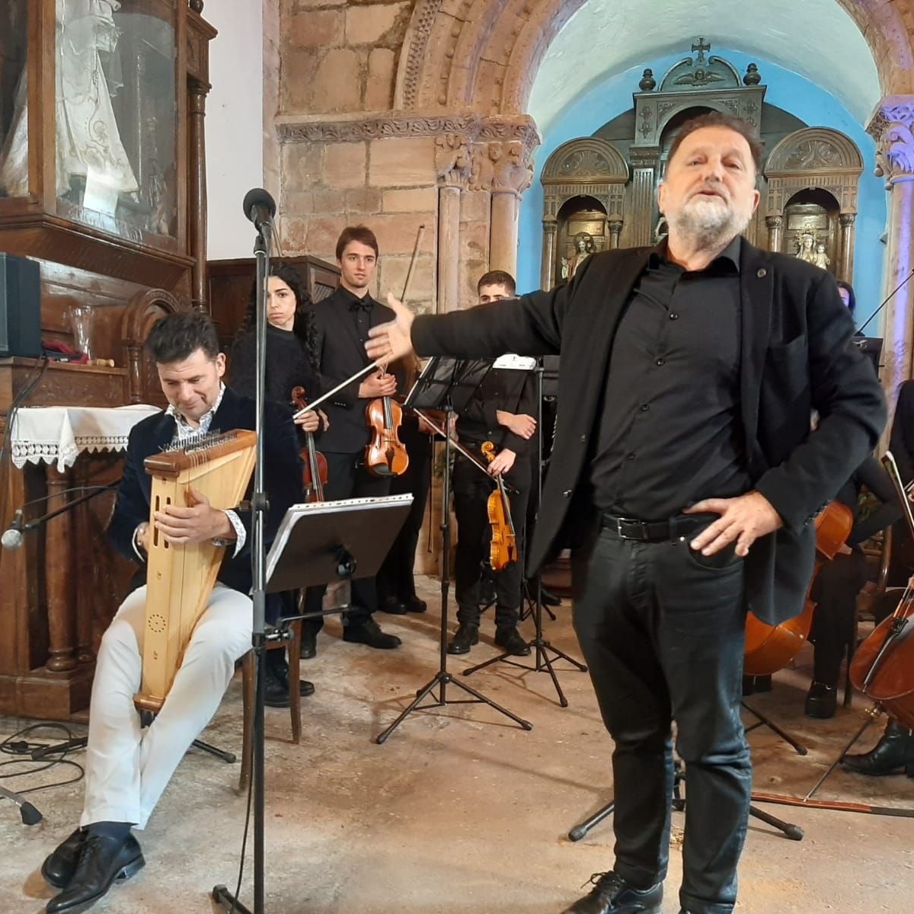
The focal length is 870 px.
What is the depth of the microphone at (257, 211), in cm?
178.1
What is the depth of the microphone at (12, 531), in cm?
234.2
